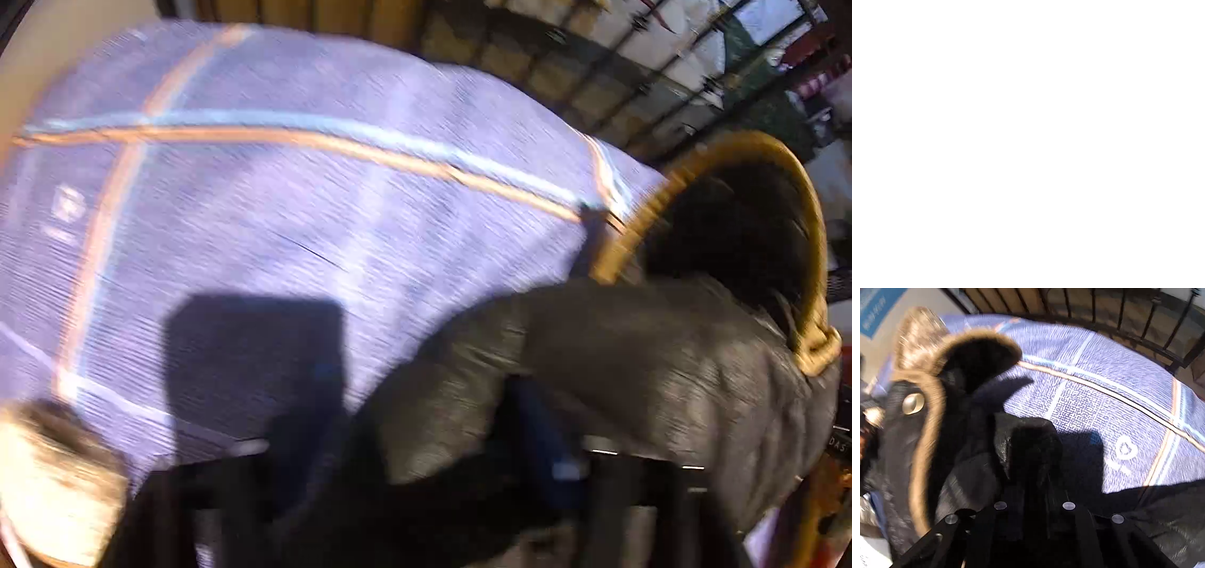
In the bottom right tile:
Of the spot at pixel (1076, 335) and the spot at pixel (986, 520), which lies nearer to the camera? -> The spot at pixel (986, 520)
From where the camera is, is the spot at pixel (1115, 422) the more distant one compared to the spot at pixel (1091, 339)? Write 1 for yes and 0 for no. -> 0
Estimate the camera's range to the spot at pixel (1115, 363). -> 17.7 centimeters
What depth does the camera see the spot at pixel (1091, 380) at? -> 18.0 centimeters
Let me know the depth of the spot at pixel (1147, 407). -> 15.5 centimeters
